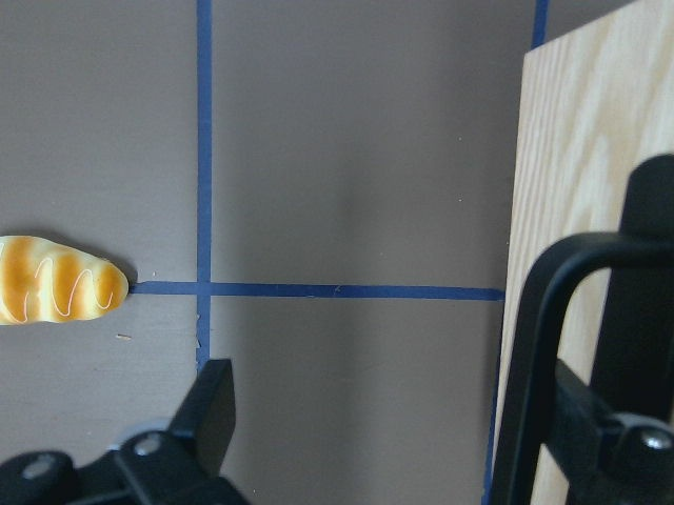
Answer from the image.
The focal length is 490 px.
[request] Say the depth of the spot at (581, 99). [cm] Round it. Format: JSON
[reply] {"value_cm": 19}
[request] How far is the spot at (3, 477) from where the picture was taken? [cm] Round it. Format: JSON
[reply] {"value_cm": 9}
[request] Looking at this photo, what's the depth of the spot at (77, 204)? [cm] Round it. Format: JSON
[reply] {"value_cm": 34}
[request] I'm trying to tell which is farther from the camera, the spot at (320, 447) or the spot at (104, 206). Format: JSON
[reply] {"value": "spot at (320, 447)"}
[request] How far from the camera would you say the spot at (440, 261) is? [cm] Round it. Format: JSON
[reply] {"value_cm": 38}
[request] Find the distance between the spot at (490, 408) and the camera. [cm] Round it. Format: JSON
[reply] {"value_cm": 41}
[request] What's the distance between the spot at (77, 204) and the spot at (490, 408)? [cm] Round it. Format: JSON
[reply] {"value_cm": 35}
